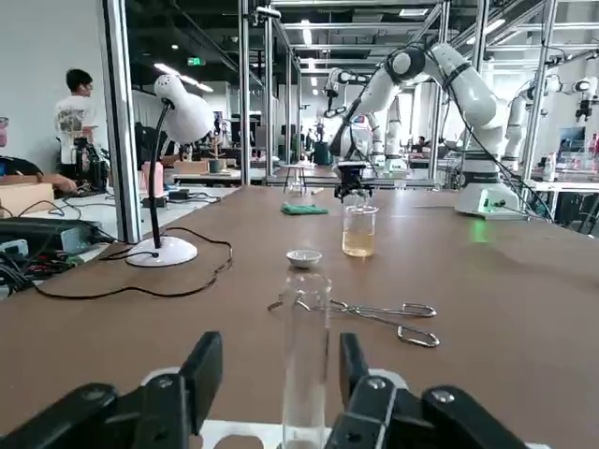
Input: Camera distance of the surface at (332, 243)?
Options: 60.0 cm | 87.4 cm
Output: 87.4 cm
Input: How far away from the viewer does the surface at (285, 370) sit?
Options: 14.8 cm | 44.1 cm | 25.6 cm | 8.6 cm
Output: 14.8 cm
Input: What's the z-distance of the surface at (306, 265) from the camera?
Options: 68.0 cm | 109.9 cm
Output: 68.0 cm
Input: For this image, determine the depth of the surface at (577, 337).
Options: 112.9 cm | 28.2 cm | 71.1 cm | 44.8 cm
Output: 44.8 cm
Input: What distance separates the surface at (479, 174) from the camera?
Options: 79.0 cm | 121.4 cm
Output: 121.4 cm
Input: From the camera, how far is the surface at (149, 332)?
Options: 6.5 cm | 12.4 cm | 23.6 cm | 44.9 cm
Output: 44.9 cm
